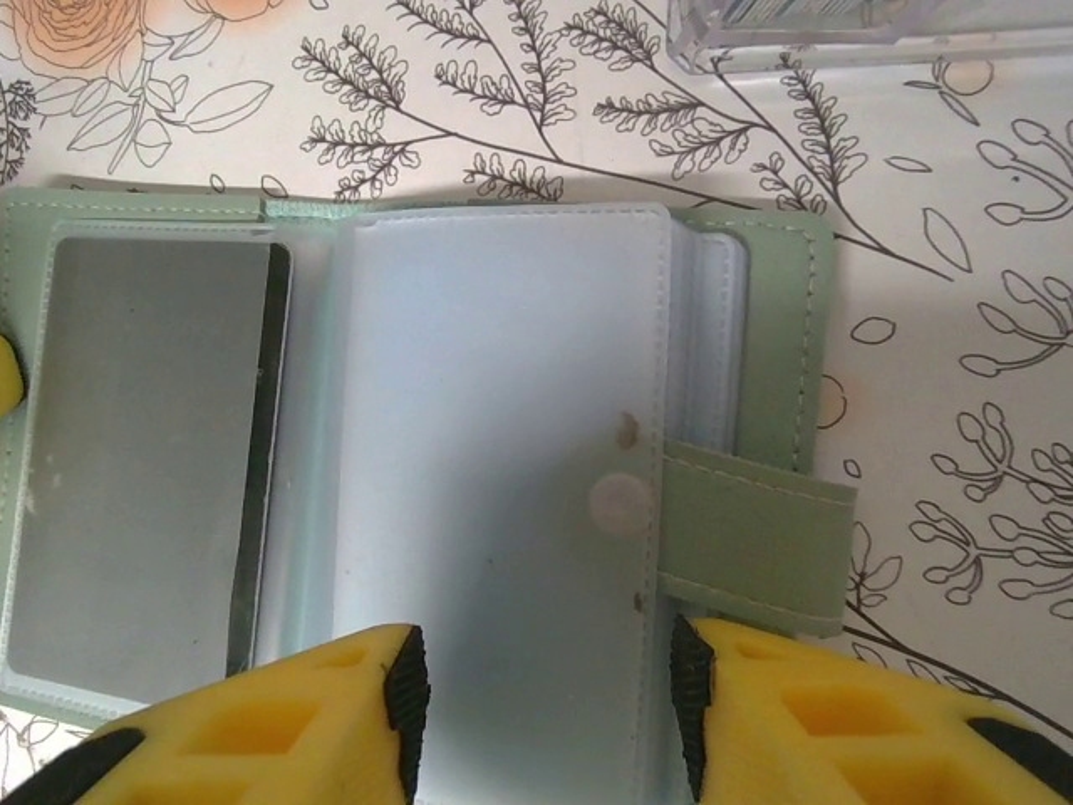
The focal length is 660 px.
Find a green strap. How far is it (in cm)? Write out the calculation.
Location: (755, 549)
Opposite edges: (663, 520), (848, 567)
Size in the image = √((848 − 663)² + (567 − 520)²) = 191 px
Real size ≈ 2.9 cm
Distance from the camera = focal length × real size ÷ size in the image = 660 × 2.9 ÷ 191 = 10.0 cm
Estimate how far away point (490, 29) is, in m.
0.118
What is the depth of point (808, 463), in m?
0.103
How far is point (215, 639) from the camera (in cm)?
12.7
